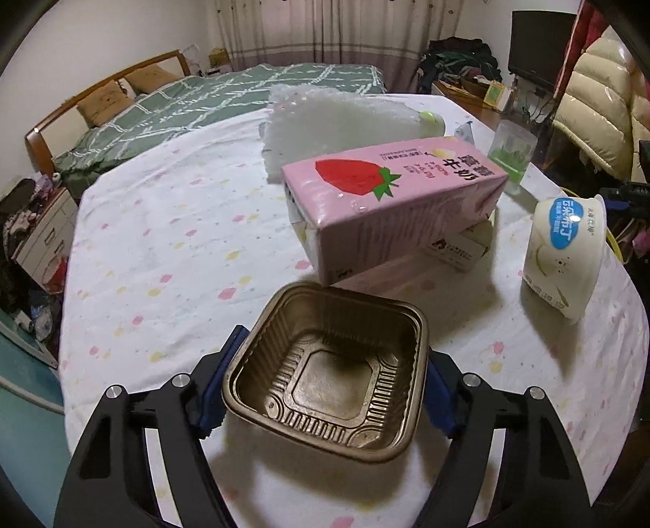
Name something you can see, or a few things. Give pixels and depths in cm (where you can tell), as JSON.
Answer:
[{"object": "white pudding cup", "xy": [565, 259]}, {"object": "gold plastic tray", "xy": [325, 369], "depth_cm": 11.3}, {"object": "white spotted tablecloth", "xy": [162, 251], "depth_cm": 16.5}, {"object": "small white box", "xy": [459, 247], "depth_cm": 14.1}, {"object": "clear green cup", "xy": [512, 149]}, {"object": "pink strawberry milk carton", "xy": [390, 206], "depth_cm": 9.6}]

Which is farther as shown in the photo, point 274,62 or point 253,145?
point 274,62

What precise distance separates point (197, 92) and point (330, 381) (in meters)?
2.042

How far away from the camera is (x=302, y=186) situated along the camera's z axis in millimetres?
101

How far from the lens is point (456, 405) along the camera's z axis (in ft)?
0.206

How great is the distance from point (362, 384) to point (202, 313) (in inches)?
3.89

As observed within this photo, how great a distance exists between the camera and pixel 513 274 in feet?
0.492

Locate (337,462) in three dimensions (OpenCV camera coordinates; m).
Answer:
(0.006, 0.090, 0.088)

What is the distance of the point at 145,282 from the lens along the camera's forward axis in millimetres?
149

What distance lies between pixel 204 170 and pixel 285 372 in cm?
21.9

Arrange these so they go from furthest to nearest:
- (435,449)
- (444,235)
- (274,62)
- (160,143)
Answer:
(274,62) → (160,143) → (444,235) → (435,449)

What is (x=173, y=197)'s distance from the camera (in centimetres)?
20.5

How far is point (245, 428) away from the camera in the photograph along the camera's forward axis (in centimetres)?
9.7

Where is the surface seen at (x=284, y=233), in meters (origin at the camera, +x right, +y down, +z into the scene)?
(-0.029, -0.022, 0.174)

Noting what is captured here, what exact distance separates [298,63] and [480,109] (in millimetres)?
2168

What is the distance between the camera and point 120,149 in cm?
80.7

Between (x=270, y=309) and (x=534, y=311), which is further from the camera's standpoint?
(x=534, y=311)

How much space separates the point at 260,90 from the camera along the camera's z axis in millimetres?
1111
